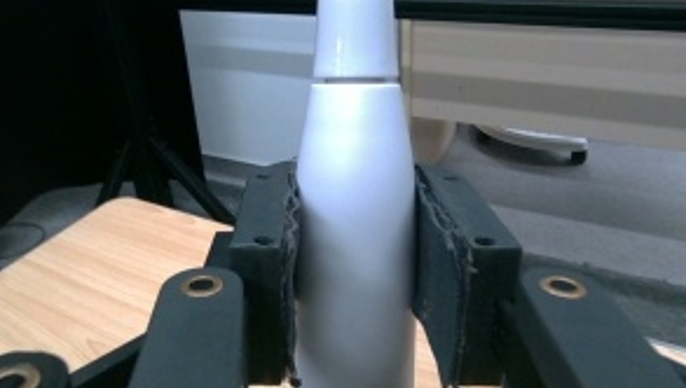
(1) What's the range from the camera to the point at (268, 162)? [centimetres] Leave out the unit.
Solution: 170.3
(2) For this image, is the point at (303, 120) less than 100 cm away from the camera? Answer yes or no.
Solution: No.
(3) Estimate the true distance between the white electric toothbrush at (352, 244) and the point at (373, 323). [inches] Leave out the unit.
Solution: 0.6
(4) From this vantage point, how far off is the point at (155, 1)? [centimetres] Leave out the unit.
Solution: 123.0
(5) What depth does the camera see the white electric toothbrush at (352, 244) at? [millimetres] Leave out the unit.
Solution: 92
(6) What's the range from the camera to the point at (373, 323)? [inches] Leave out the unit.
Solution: 3.8
